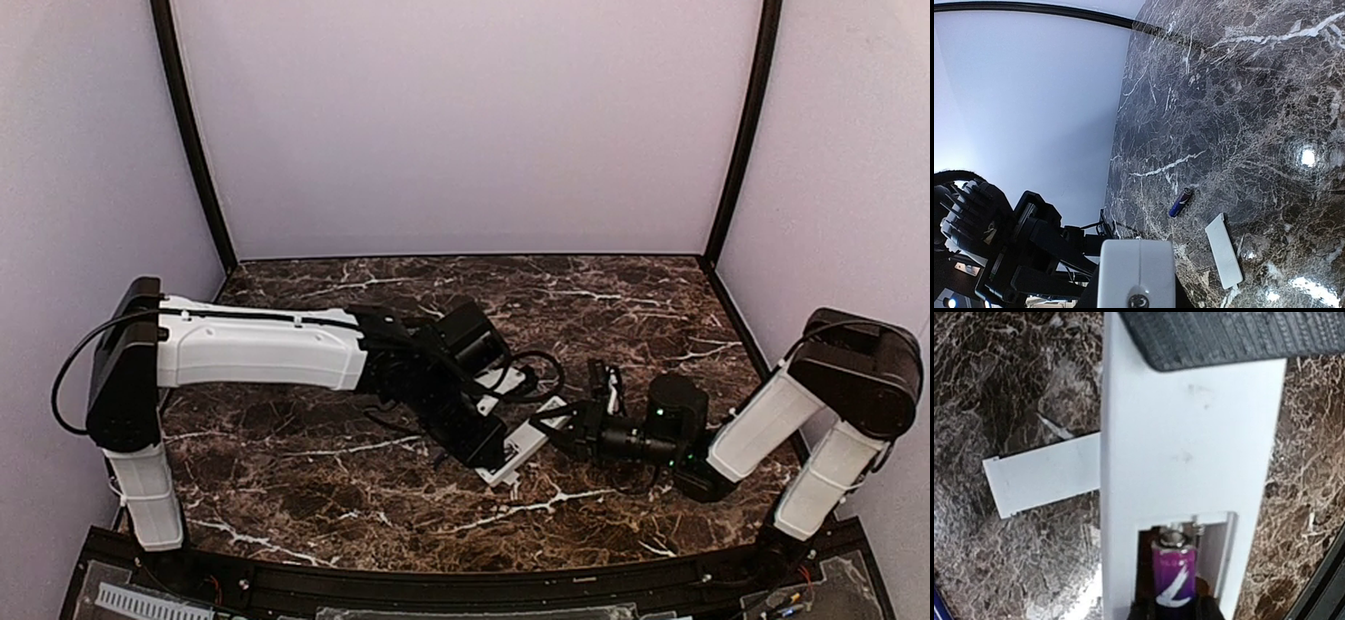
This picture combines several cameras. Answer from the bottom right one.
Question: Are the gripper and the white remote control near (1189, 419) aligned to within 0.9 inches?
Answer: Nope

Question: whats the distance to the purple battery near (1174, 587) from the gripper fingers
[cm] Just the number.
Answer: 1.9

